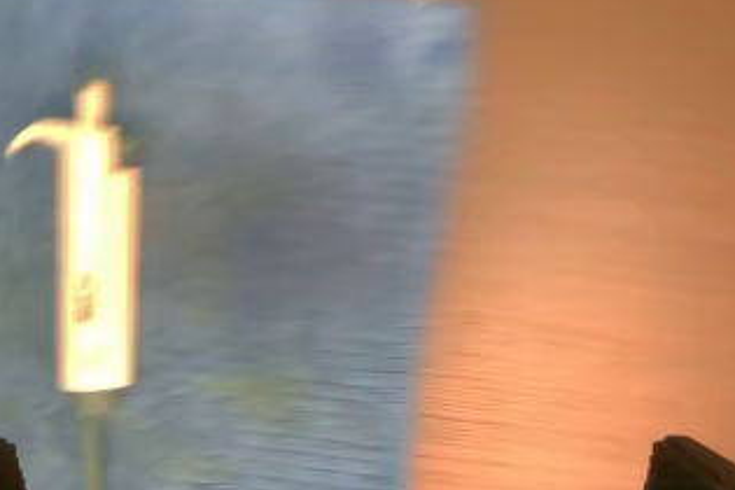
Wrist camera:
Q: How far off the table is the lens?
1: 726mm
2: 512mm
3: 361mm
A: 3
